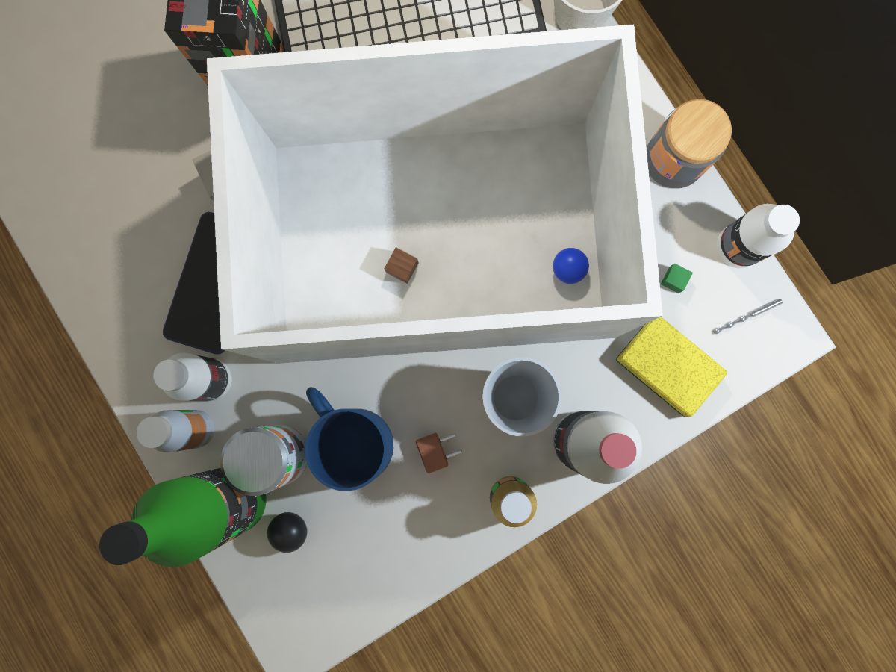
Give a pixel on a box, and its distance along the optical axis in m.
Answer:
(219,30), 0.774 m

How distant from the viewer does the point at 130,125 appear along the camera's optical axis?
95.0 centimetres

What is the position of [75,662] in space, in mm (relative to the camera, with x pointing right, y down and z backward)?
(-692, 606, -1516)

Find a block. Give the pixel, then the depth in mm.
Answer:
[676,278], 900 mm

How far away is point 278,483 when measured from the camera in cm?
79.2

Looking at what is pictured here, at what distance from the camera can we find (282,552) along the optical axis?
0.875 meters

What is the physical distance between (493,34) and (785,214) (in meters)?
0.383

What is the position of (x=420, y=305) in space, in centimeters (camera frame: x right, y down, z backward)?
(-3.2, -3.4, -92.2)

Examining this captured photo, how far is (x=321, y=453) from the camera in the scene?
0.902m

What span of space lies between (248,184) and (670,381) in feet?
1.595

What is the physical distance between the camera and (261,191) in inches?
33.51

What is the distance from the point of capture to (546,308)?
0.919 meters

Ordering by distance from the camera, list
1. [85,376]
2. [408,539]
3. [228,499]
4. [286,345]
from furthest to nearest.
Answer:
[85,376], [408,539], [228,499], [286,345]

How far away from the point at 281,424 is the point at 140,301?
0.706 ft

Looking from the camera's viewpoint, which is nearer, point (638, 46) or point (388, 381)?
point (388, 381)

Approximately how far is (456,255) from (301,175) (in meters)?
0.201

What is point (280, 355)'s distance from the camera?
0.817 meters

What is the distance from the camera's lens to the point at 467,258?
0.926 meters

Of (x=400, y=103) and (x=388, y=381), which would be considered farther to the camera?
(x=388, y=381)
